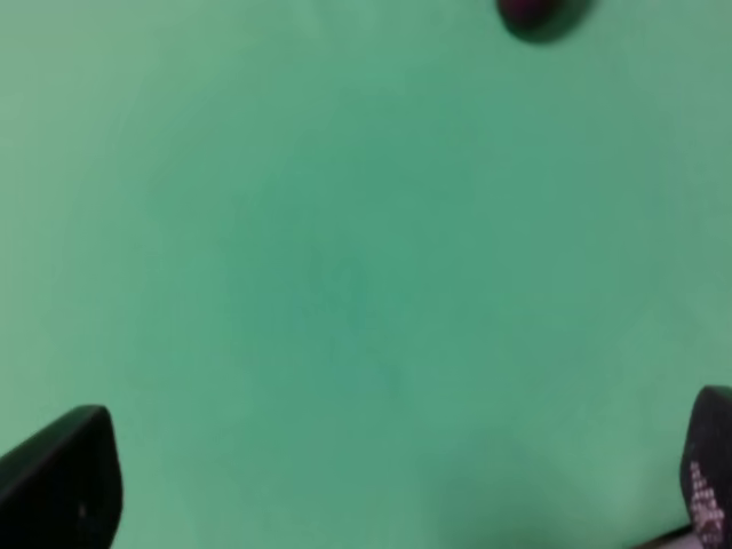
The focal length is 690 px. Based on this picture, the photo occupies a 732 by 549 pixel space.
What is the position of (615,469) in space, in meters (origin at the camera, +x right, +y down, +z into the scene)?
(0.109, 0.085, 0.312)

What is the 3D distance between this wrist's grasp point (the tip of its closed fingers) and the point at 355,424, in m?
0.194

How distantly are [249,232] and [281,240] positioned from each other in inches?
0.63

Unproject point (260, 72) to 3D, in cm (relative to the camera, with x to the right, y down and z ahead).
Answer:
(-5.8, -10.6, 35.9)

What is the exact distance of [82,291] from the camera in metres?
0.327

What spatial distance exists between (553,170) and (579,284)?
59mm

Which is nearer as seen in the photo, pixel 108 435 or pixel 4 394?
pixel 108 435

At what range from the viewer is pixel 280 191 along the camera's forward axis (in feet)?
1.122

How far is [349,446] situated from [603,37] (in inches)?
9.73

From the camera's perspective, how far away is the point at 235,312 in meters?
0.326

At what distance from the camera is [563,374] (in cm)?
32.2

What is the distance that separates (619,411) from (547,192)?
0.359 ft

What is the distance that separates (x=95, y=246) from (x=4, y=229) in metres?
0.045

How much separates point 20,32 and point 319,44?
0.509 ft

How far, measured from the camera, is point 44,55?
35.9cm

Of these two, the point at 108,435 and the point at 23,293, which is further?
the point at 23,293

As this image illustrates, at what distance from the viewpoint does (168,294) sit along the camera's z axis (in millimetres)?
328

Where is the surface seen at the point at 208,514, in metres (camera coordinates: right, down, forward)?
(-0.071, 0.102, 0.304)

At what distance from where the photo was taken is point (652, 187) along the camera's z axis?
34.6cm

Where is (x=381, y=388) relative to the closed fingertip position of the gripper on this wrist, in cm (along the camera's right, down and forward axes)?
(0.1, 2.0, 19.5)

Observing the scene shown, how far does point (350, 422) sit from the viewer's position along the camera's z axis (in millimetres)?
314

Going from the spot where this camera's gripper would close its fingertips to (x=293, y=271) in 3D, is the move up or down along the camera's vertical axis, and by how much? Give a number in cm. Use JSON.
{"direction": "up", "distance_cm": 3.4}

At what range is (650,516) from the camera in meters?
0.307

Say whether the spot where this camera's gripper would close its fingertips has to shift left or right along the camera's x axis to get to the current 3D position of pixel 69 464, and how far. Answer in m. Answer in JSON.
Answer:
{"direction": "left", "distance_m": 0.051}
